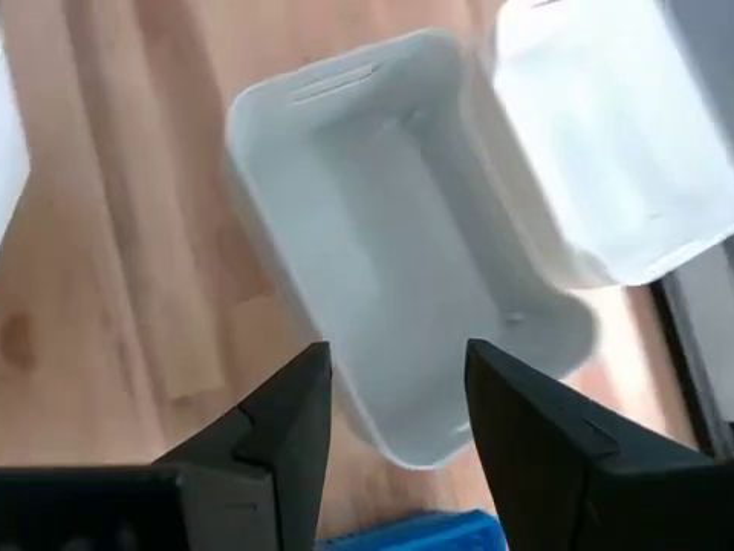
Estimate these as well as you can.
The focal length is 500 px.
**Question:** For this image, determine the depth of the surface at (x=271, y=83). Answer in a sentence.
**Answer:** The estimated depth of the surface at (x=271, y=83) from the camera is 23cm.

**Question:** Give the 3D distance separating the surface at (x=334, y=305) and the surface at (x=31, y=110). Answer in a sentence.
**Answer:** The surface at (x=334, y=305) and the surface at (x=31, y=110) are 23cm apart.

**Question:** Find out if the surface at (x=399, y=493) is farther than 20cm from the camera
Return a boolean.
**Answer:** true

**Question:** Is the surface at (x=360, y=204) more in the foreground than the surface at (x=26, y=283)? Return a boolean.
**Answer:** false

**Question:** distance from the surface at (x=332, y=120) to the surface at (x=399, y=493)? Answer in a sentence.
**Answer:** The straight-line distance between the surface at (x=332, y=120) and the surface at (x=399, y=493) is 26cm.

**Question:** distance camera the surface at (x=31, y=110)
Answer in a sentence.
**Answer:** The camera is separated from the surface at (x=31, y=110) by 31cm.

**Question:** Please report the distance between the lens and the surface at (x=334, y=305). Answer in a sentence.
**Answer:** The camera sees the surface at (x=334, y=305) at a depth of 35cm.

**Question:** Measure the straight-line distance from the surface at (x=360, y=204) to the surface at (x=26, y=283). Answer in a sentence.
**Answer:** The straight-line distance between the surface at (x=360, y=204) and the surface at (x=26, y=283) is 22cm.

